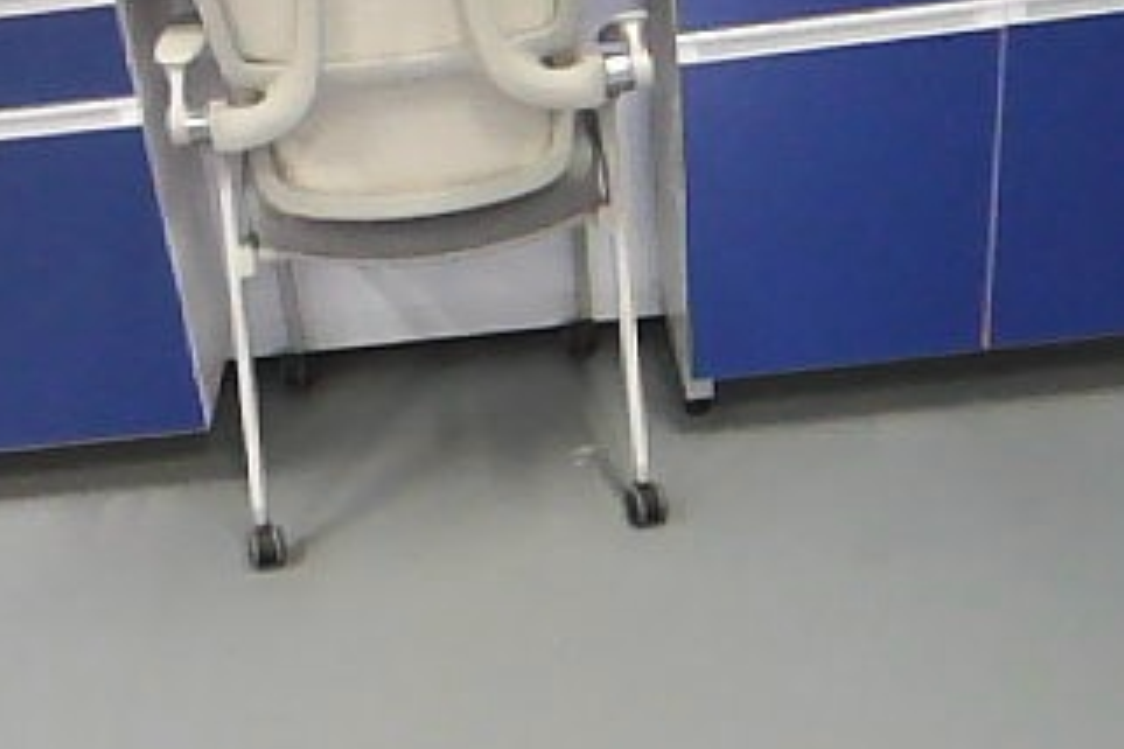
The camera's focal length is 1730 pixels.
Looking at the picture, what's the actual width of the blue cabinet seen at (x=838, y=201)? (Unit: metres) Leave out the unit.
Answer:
0.379
